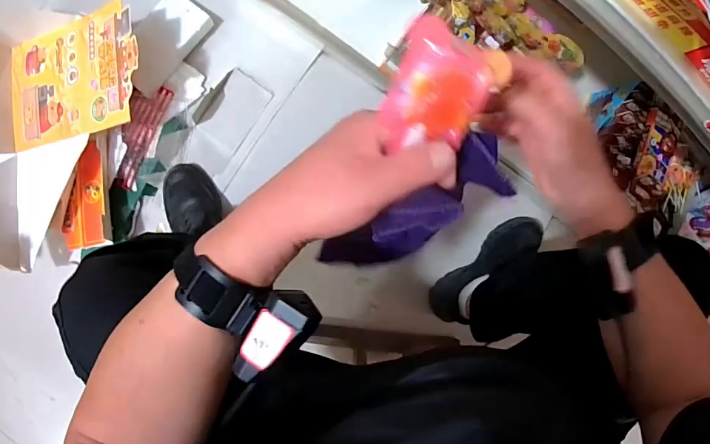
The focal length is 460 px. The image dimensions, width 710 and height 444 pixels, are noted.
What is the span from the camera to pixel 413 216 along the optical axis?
0.996ft

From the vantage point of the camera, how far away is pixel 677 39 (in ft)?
1.04

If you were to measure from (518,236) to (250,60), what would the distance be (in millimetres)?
627

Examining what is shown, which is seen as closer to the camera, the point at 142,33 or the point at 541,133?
the point at 541,133

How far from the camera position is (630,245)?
1.069 feet

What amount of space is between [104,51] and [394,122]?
0.64m

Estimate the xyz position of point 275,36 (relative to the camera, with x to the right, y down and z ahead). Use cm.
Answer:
(-16.3, -35.8, 83.4)

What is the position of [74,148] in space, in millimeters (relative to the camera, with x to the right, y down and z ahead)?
(-497, -112, 683)

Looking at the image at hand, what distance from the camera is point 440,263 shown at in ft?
3.04

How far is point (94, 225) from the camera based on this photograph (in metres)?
0.76

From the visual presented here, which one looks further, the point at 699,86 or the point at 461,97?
the point at 699,86

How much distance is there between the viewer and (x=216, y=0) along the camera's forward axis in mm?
825

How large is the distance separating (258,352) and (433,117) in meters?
0.18

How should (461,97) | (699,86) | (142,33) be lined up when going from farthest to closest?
1. (142,33)
2. (699,86)
3. (461,97)

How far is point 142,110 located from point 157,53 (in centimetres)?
11.2

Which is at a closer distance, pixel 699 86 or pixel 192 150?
pixel 699 86

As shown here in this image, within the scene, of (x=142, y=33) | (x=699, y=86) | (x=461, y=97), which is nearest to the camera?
(x=461, y=97)

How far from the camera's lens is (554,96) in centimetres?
34.0

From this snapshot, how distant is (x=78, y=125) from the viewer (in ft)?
2.24

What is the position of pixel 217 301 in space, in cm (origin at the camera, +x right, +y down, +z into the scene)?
(-8.7, 5.1, 27.7)

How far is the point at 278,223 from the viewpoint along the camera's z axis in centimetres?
28.0

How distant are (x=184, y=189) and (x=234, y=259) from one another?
0.54 meters

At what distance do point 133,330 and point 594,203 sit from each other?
362mm
